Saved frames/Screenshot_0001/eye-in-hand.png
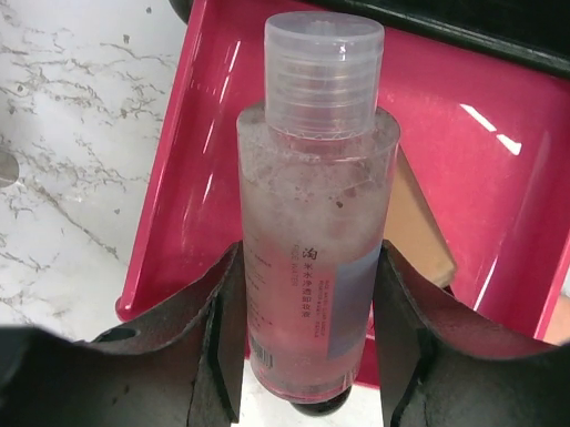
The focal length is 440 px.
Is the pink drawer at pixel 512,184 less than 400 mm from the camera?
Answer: yes
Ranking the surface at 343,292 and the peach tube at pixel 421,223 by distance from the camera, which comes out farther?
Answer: the peach tube at pixel 421,223
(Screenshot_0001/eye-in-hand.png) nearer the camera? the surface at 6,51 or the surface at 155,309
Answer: the surface at 155,309
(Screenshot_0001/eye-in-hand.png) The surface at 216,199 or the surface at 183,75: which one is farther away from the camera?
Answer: the surface at 216,199
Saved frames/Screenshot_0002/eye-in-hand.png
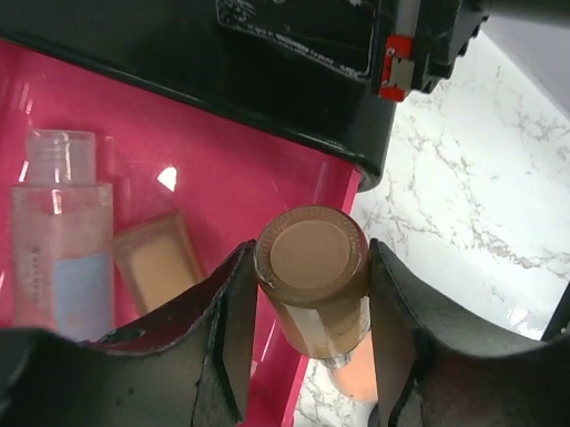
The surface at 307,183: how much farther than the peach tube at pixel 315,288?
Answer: around 112 mm
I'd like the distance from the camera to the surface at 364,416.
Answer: around 363 mm
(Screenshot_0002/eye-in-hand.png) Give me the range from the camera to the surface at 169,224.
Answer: around 209 mm
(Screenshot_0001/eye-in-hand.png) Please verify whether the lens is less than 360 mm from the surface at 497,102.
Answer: yes
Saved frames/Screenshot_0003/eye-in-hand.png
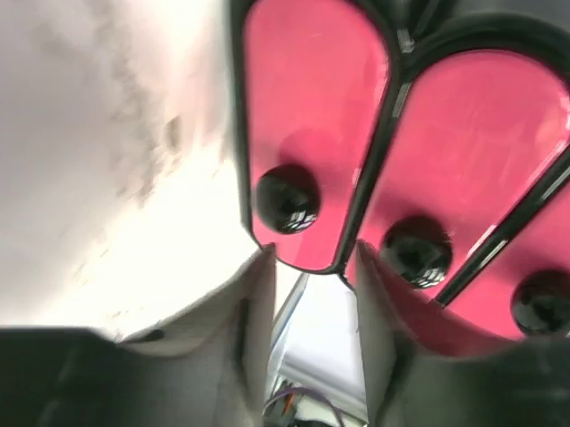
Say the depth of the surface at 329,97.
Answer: around 145 mm
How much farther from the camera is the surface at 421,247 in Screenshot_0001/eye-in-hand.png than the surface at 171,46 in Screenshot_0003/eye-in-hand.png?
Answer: 47 mm
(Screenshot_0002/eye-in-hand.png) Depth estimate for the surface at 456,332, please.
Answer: around 73 mm
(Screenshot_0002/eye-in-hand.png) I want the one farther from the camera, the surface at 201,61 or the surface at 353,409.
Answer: the surface at 353,409
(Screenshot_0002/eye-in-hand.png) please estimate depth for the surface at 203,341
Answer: around 75 mm
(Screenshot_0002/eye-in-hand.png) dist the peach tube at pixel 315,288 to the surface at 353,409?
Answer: around 279 mm
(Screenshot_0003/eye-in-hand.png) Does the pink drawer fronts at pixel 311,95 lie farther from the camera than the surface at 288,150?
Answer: no
